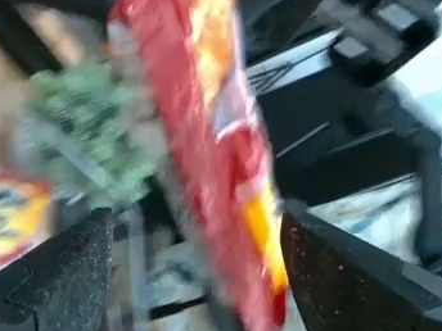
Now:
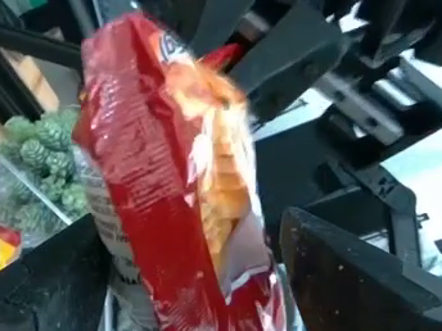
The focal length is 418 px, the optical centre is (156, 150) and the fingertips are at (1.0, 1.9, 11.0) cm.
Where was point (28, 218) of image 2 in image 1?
[57, 171]
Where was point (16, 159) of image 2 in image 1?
[43, 114]
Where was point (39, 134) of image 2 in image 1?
[63, 88]
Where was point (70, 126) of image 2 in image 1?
[94, 77]
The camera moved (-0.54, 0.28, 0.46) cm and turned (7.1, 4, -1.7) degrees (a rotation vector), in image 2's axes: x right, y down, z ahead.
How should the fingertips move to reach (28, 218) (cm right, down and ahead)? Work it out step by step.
Match in image 1: (57, 171)
Lens distortion: small
Without the rotation = (57, 171) rotated by (-7.1, -4, 1.7) degrees = (23, 221)
Parallax in x = 23 - 28 = -5 px, too small to triangulate
Depth by eye ≈ 32.9 cm
Right of the camera = (x - centre x) · depth / focal length = (28 - 156) · 32.9 / 418 = -10.1 cm
Down from the camera = (y - centre y) · depth / focal length = (218 - 150) · 32.9 / 418 = 5.4 cm
Offset = (right, down, depth) - fingertips = (-10.1, 5.4, 32.9) - (1.0, 1.9, 11.0) = (-11.1, 3.5, 21.9) cm
Would the fingertips close on that exact spot? no
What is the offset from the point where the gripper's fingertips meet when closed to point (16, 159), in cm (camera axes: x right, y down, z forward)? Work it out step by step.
Match in image 1: (43, 114)
Lens distortion: small
Without the rotation = (43, 114) rotated by (-7.1, -4, 1.7) degrees = (12, 162)
Parallax in x = 12 - 16 = -4 px, too small to triangulate
Depth by eye ≈ 33.8 cm
Right of the camera = (x - centre x) · depth / focal length = (16 - 156) · 33.8 / 418 = -11.3 cm
Down from the camera = (y - centre y) · depth / focal length = (159 - 150) · 33.8 / 418 = 0.7 cm
Offset = (right, down, depth) - fingertips = (-11.3, 0.7, 33.8) - (1.0, 1.9, 11.0) = (-12.3, -1.2, 22.8) cm
Would the fingertips close on that exact spot? no
